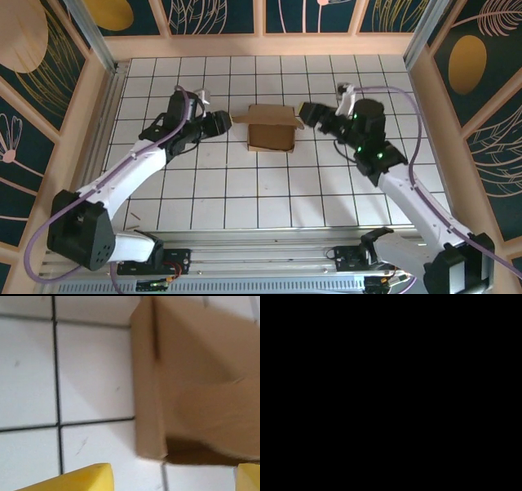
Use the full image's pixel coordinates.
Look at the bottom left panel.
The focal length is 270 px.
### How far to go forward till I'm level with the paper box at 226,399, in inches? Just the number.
2.5

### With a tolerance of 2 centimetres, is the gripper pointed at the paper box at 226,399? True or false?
false

